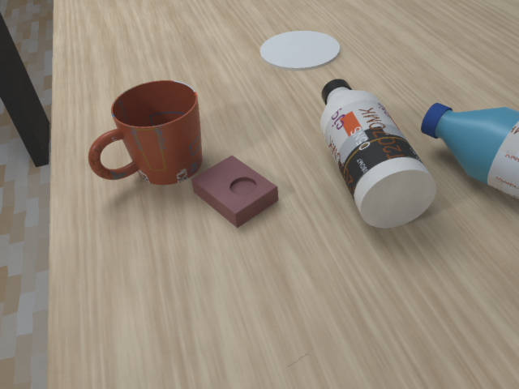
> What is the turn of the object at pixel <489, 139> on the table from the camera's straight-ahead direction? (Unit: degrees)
~40 deg.
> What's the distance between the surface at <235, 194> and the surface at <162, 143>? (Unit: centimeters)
~7.7 centimetres.
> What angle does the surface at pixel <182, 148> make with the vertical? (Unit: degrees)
~5 deg.
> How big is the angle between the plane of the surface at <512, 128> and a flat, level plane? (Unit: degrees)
~22 deg.
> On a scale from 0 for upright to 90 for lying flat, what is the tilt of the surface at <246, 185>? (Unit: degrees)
~89 deg.
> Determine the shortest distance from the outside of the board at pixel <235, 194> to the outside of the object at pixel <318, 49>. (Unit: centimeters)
~19.0 centimetres.
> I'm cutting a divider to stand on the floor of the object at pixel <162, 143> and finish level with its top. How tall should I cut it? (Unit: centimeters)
~6.7 centimetres.
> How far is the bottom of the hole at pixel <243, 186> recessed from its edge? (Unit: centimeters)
~0.5 centimetres.
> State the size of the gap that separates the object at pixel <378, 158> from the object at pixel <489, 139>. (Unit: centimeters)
~2.6 centimetres.
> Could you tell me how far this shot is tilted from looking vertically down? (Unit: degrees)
~47 deg.
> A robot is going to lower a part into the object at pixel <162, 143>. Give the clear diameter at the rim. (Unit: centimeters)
~7.4 centimetres.
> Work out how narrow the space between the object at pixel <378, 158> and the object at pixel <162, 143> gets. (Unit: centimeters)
~11.2 centimetres.
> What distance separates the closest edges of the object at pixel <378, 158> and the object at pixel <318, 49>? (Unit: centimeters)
~10.6 centimetres.
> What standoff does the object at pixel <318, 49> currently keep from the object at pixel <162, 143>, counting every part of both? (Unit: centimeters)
~17.3 centimetres.
